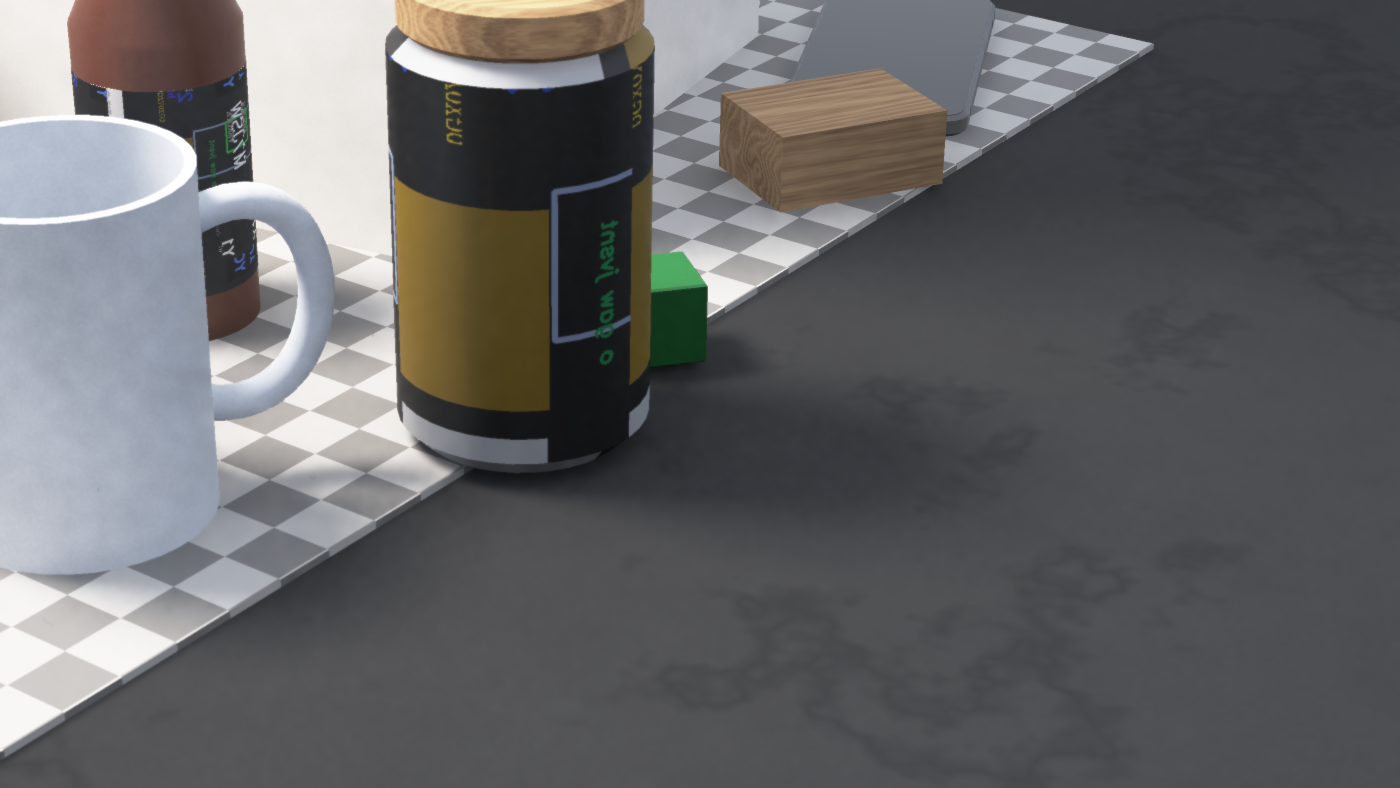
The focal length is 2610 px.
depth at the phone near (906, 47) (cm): 103.0
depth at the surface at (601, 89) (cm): 68.2
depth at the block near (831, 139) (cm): 89.8
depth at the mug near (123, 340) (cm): 65.4
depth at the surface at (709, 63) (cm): 102.1
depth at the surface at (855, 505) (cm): 72.4
